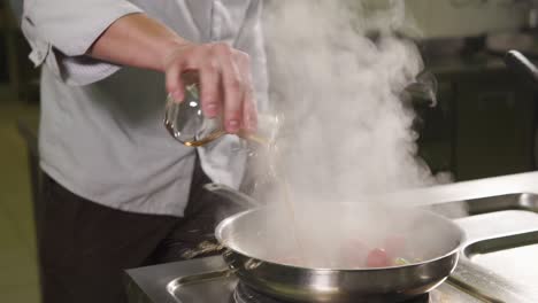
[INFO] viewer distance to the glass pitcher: 1.3 metres
